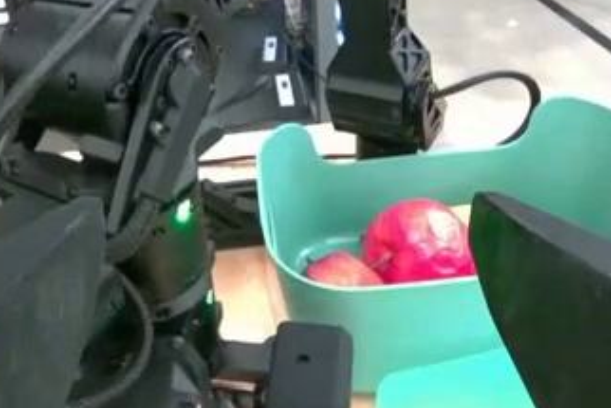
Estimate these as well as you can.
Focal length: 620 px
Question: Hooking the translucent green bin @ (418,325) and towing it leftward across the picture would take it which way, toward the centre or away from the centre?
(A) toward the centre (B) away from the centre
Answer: (A) toward the centre

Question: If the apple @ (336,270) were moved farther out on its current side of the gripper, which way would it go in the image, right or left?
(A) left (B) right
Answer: (B) right

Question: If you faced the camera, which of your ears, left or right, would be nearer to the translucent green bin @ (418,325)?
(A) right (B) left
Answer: (B) left

